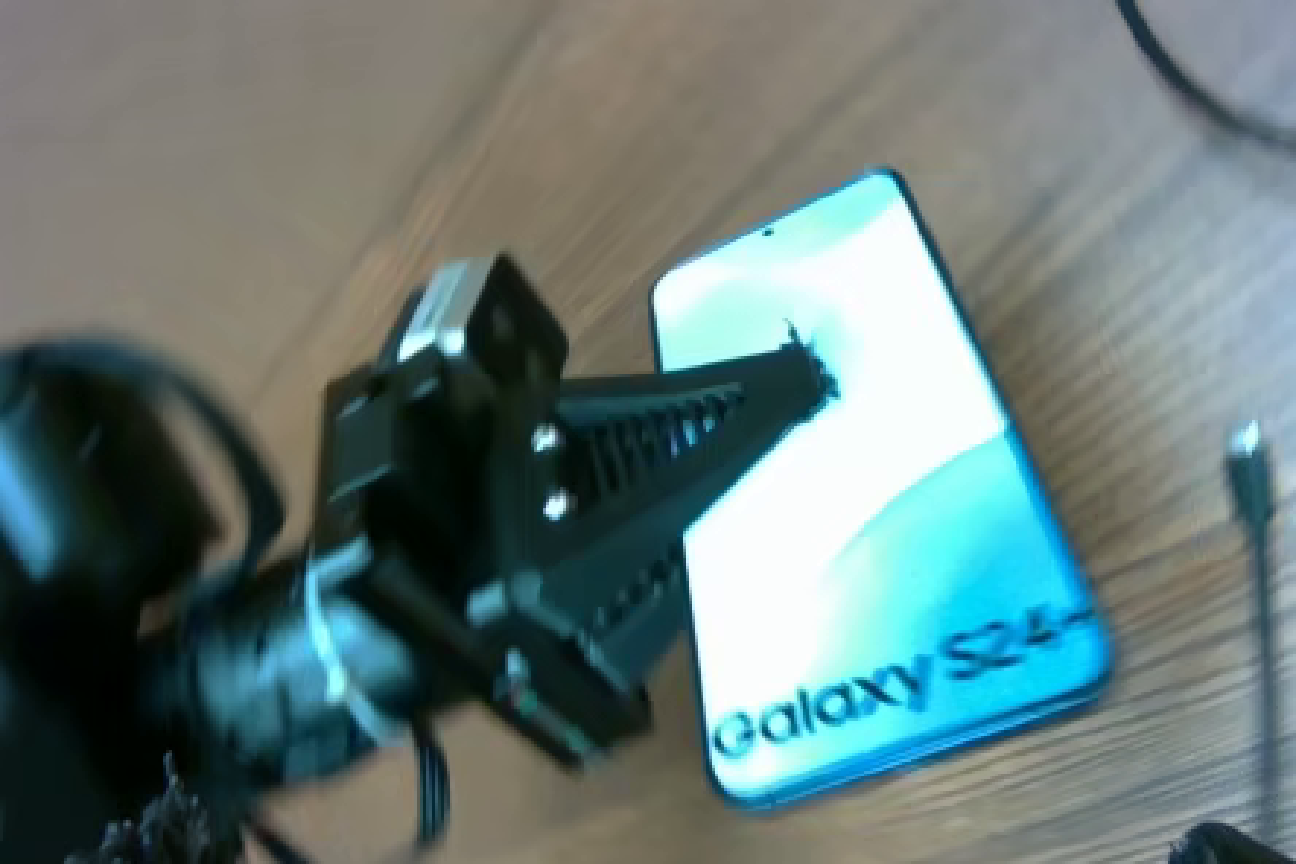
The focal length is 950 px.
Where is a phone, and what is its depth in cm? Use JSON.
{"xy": [903, 637], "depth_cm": 17.6}
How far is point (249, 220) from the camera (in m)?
0.537
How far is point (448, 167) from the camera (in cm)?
54.3
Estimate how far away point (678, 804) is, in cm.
43.5
